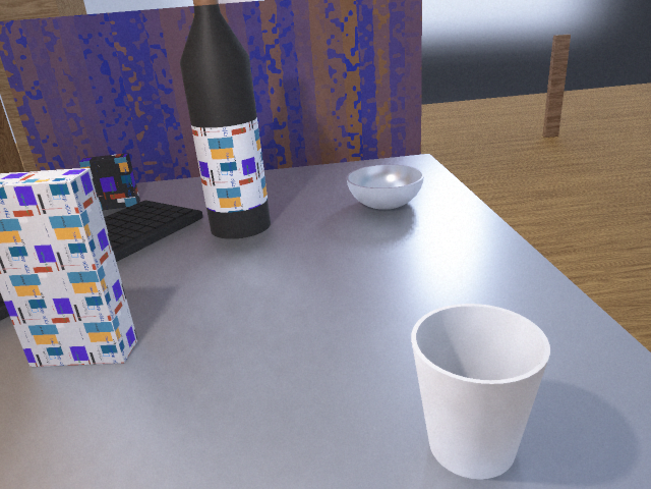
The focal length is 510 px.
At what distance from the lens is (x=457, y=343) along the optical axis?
36.4cm

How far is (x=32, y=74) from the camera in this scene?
984mm

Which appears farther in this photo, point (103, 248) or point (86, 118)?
point (86, 118)

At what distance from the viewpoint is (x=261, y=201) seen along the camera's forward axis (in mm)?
713

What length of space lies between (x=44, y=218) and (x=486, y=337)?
35.5 cm

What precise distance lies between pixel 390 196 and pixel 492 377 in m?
0.400

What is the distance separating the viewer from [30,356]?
47.2 centimetres

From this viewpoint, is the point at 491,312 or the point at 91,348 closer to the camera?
the point at 491,312

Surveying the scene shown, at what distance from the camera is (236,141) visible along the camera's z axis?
2.159 ft

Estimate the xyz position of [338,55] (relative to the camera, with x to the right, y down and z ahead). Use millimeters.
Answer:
(26, -379, 1026)

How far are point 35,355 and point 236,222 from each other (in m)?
0.303

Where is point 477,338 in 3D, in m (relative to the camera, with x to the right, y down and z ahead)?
(0.108, 0.067, 0.361)

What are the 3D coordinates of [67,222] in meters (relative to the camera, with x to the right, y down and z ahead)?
(-0.208, -0.018, 0.413)

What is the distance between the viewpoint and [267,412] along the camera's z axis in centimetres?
40.2

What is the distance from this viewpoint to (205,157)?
26.36 inches

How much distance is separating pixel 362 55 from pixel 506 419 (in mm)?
876

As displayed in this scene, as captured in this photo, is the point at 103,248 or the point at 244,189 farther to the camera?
the point at 244,189

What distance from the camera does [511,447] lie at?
32.2 centimetres

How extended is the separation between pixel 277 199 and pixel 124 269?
284mm

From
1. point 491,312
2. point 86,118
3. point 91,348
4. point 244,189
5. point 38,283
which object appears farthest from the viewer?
point 86,118

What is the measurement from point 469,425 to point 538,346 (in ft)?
0.218

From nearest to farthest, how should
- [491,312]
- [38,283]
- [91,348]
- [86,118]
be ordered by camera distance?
[491,312], [38,283], [91,348], [86,118]

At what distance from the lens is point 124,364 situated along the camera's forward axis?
47.2 cm
